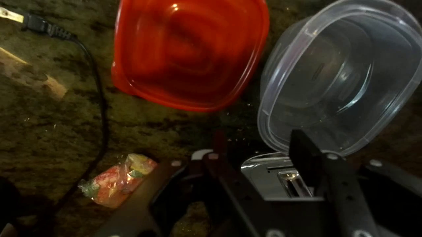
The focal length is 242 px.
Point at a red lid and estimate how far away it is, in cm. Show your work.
Position in the image: (190, 56)
Endpoints: (114, 55), (260, 55)
Size in pixels = 260 - 114 = 146 px
Real size ~ 15.9 cm
Depth = focal length * real size / size in pixels = 242 * 15.9 / 146 = 26.4 cm
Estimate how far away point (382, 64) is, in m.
0.267
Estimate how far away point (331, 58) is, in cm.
29.9
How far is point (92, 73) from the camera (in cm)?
26.8
